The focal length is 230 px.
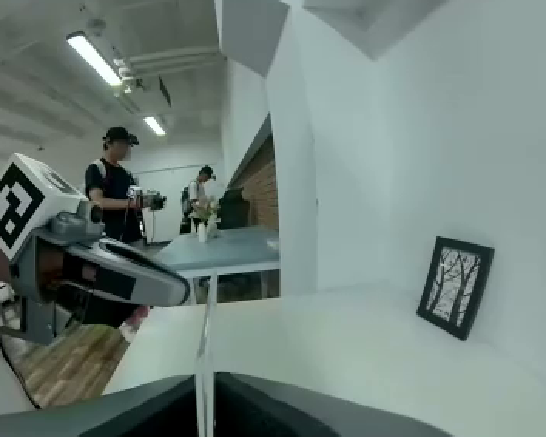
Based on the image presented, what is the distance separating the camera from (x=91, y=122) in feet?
10.612

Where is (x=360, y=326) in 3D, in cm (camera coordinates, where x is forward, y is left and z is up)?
(40.0, -16.6, -19.0)

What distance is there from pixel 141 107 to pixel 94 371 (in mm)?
3814

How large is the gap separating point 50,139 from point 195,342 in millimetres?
4977

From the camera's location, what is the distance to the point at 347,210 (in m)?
0.567

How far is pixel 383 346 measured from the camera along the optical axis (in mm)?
336

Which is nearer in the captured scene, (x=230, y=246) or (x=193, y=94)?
(x=230, y=246)

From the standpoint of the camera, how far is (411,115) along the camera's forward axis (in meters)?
0.485

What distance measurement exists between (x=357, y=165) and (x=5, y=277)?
2.111 ft

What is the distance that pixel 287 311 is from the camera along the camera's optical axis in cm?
46.6

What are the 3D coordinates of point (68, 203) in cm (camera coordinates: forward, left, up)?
(16.0, 18.0, 2.1)

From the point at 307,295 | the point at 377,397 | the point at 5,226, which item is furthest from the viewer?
the point at 307,295

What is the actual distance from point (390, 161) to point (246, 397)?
0.614 m

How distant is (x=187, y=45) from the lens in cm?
228.0

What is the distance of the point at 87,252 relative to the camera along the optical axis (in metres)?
0.145

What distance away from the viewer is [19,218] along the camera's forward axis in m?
0.117
